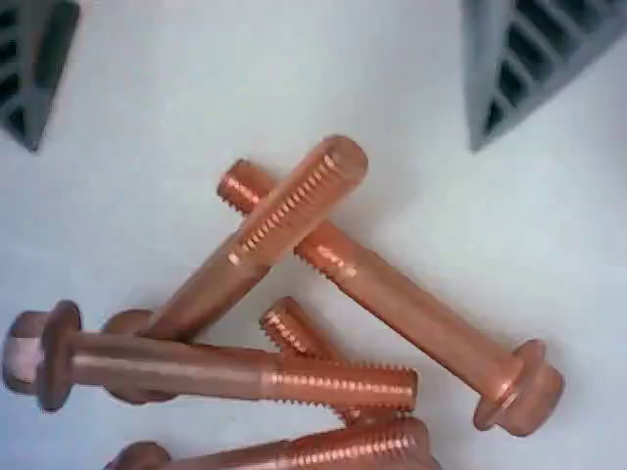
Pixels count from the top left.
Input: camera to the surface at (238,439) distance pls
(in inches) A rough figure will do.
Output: Around 6 in.
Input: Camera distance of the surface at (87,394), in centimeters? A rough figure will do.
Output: Its depth is about 14 cm.
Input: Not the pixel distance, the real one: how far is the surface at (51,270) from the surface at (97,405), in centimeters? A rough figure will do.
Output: roughly 5 cm
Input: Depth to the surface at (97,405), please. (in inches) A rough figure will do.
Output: Approximately 6 in.
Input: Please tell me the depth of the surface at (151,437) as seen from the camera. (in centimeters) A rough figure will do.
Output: Roughly 14 cm from the viewpoint.
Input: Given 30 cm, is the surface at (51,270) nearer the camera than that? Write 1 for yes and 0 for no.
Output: 1
